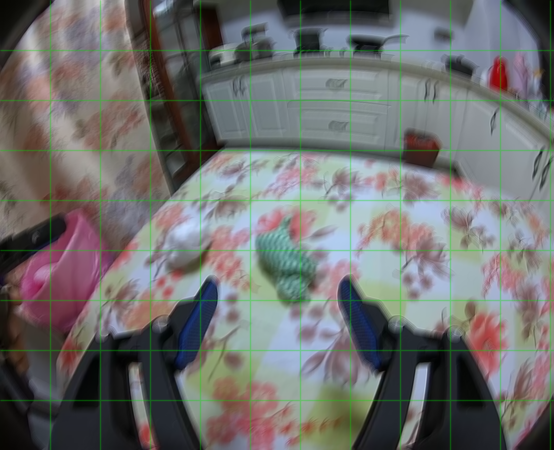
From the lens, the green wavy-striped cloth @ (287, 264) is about 0.201 m away.
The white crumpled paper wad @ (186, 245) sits 0.235 m from the camera.
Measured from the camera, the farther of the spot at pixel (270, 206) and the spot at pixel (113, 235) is the spot at pixel (113, 235).
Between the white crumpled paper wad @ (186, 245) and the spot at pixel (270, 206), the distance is 0.134 m.
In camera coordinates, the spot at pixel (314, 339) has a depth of 0.172 m.
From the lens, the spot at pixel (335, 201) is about 0.297 m away.
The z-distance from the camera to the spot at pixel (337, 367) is 0.150 m.
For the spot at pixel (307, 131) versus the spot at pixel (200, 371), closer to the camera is the spot at pixel (200, 371).
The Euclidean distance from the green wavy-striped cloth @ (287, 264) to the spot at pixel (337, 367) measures 0.107 m.
